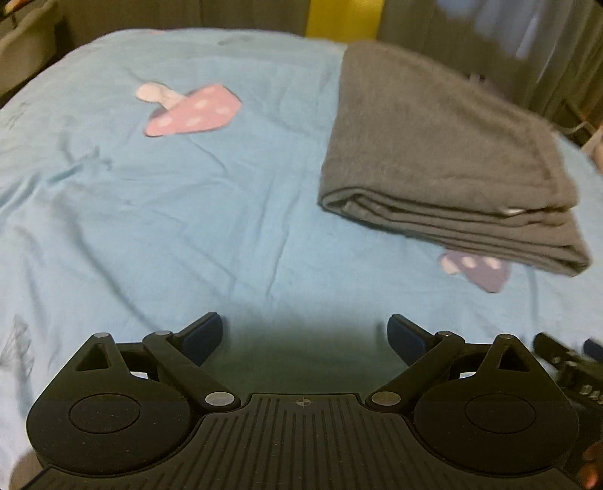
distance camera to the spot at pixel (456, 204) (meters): 0.185
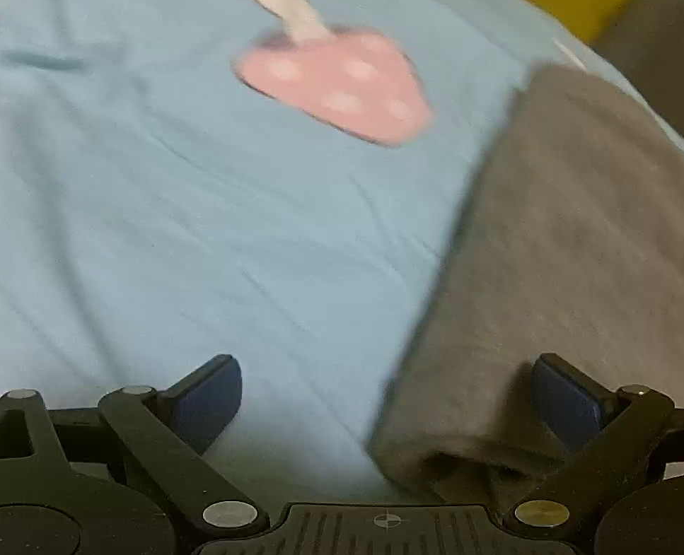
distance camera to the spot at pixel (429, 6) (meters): 0.319
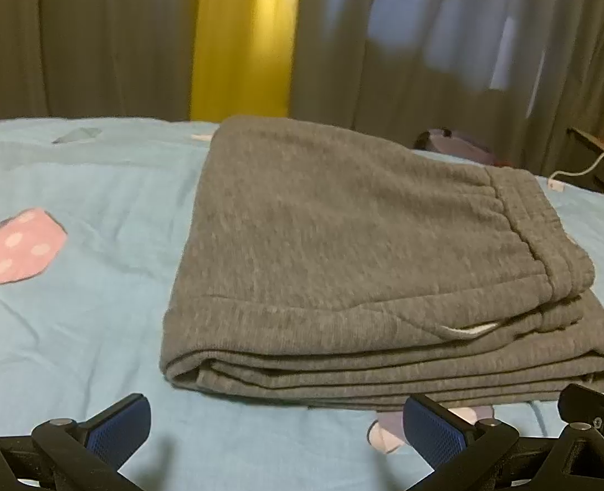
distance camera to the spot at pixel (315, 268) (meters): 0.226
